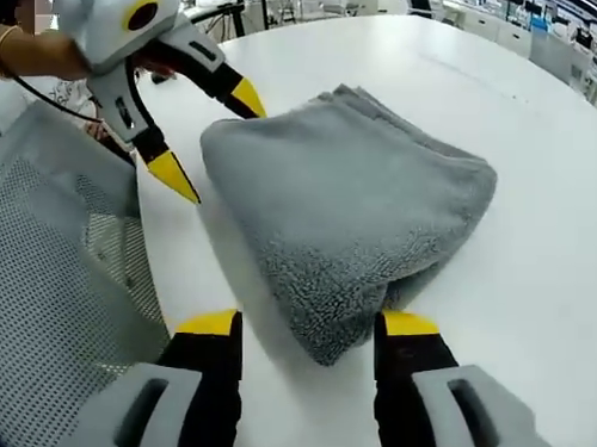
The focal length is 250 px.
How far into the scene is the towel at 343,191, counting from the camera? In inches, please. about 5.5 inches
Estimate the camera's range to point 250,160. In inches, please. about 6.4 inches
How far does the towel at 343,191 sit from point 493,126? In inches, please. about 10.9 inches
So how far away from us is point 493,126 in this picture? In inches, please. about 9.5 inches
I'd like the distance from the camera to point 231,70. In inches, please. about 6.9 inches
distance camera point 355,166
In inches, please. about 6.1 inches
